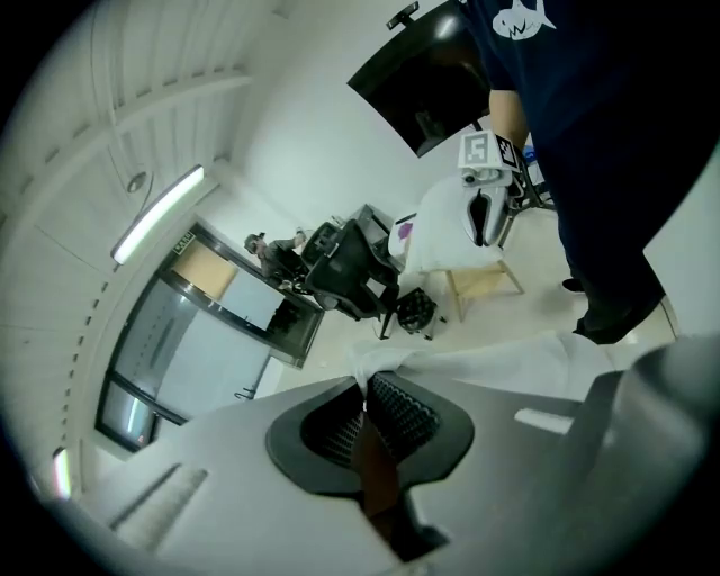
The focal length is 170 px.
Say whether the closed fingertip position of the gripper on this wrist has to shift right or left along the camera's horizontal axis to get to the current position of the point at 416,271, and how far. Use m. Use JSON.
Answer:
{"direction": "right", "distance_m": 0.237}

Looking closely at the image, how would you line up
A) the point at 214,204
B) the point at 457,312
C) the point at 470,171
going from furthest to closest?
the point at 214,204 > the point at 457,312 > the point at 470,171

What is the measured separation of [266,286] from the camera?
8.280 ft

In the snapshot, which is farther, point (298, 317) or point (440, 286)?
point (298, 317)

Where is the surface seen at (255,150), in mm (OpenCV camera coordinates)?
(-1323, -1679, 1597)

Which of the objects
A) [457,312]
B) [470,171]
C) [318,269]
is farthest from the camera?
[457,312]

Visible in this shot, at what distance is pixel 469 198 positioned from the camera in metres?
0.268

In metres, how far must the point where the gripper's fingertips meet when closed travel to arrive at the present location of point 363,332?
1.950

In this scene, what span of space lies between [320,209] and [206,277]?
6.319ft

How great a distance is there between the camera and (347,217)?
2.189 meters

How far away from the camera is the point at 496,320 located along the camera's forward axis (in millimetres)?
1005

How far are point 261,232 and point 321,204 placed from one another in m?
1.017

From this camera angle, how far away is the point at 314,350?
2.612 meters

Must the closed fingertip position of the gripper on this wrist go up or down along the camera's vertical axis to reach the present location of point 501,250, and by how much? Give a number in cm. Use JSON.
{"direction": "up", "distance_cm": 15.8}

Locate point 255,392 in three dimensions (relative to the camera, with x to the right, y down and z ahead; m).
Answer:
(-1.544, 1.603, 2.001)

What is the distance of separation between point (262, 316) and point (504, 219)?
2.863 m

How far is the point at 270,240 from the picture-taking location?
2370 mm

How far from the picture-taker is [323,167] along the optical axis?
1.656 meters

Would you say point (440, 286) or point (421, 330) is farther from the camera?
point (440, 286)

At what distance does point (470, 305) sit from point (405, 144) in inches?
59.82

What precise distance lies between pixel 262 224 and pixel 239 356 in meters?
1.989

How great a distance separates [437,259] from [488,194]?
0.400 m

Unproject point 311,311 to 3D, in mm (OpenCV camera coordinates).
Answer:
(-898, 500, 2949)

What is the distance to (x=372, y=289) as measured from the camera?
1200 millimetres

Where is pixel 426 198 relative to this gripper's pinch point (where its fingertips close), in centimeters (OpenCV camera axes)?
(31.8, -47.4, 64.9)

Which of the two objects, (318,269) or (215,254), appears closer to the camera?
(318,269)

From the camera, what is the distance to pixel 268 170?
182.5 cm
